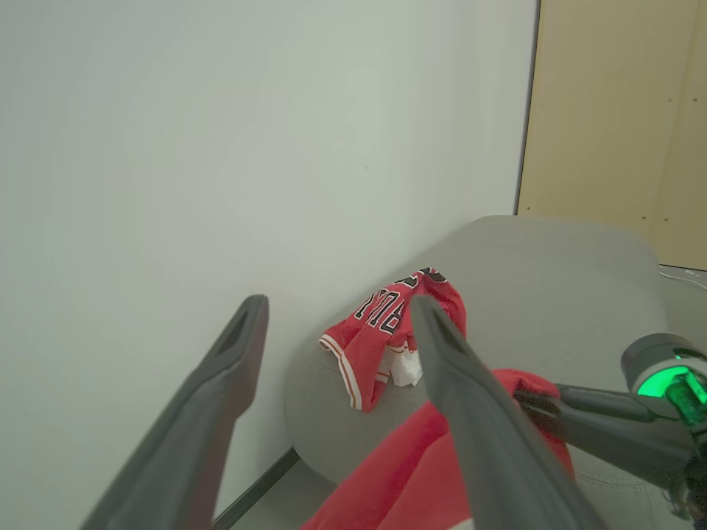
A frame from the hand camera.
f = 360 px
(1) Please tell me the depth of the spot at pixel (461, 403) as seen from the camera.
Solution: 0.074 m
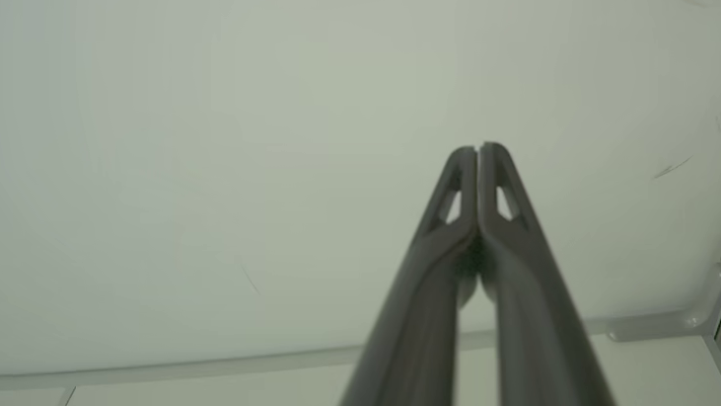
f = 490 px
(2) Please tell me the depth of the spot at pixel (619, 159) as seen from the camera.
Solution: 0.617 m
